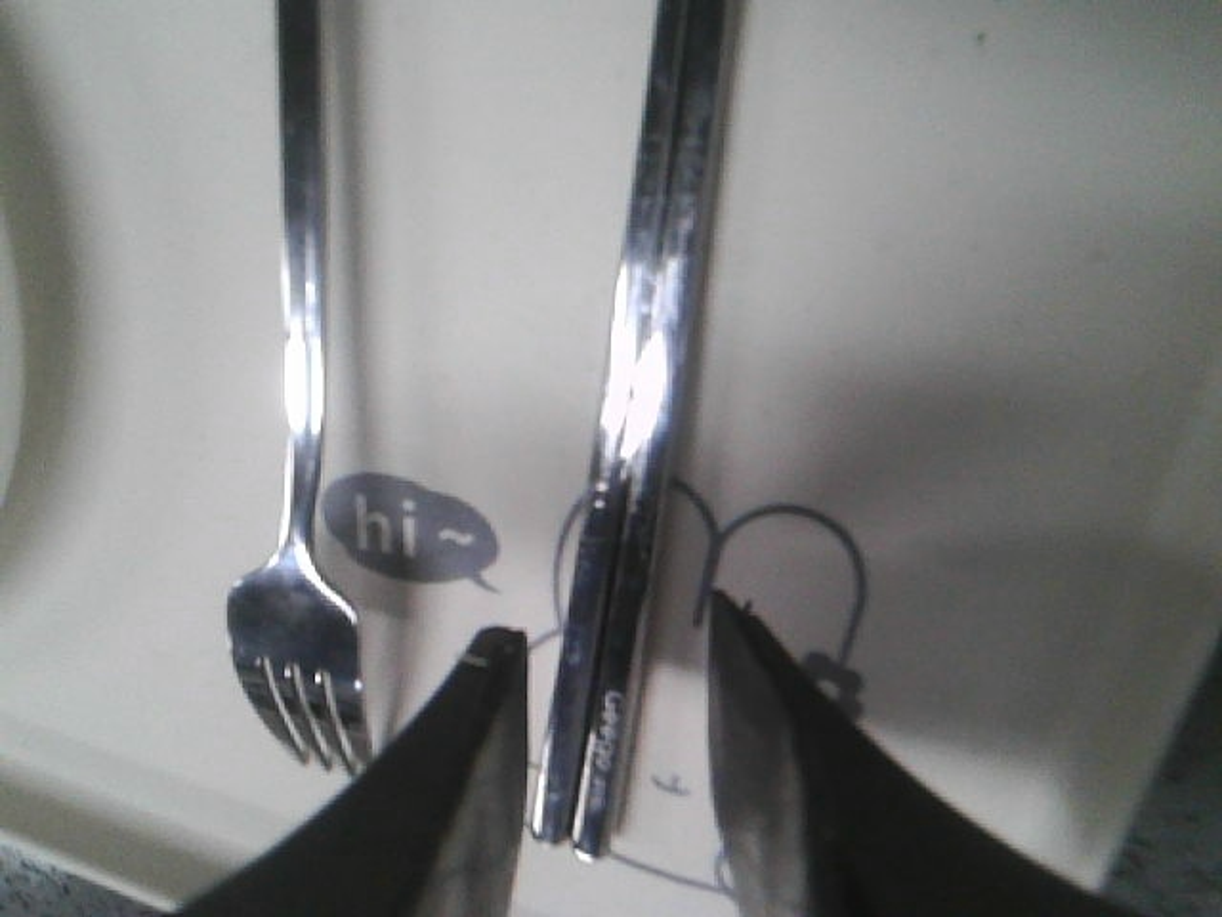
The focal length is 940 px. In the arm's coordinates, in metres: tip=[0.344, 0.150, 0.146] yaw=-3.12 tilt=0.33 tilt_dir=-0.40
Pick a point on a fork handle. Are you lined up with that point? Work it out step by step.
Fork handle: pixel (308, 201)
Going straight down, the gripper lands at: (687, 597)
Error right in the picture ≈ -0.057 m
Error up in the picture ≈ 0.061 m
Picture right, in the arm's axes = (cos(yaw), sin(yaw)) = (cos(-3.12), sin(-3.12)) = (-1.000, -0.022)
Picture up, in the arm's axes = (-sin(yaw), cos(yaw)) = (0.022, -1.000)
Move = error right * picture right + error up * picture up = -0.057 * (-1.000, -0.022) + 0.061 * (0.022, -1.000) = (0.058, -0.060) m
Target = tip + move = (0.344, 0.150) + (0.058, -0.060) = (0.402, 0.090) m
Length of the move = sqrt(0.058^2 + (-0.060)^2) = 0.083 m
Lined up (within 0.02 m)? 0.083 >= 0.02, so no
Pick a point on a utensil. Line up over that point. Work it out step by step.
Utensil: pixel (659, 277)
Going straight down, the gripper lands at: (687, 597)
Error right in the picture ≈ -0.003 m
Error up in the picture ≈ 0.049 m
Picture right, in the arm's axes = (cos(yaw), sin(yaw)) = (cos(-3.12), sin(-3.12)) = (-1.000, -0.022)
Picture up, in the arm's axes = (-sin(yaw), cos(yaw)) = (0.022, -1.000)
Move = error right * picture right + error up * picture up = -0.003 * (-1.000, -0.022) + 0.049 * (0.022, -1.000) = (0.004, -0.049) m
Target = tip + move = (0.344, 0.150) + (0.004, -0.049) = (0.348, 0.101) m
Length of the move = sqrt(0.004^2 + (-0.049)^2) = 0.049 m
Lined up before moving (within 0.02 m)? 0.049 >= 0.02, so no
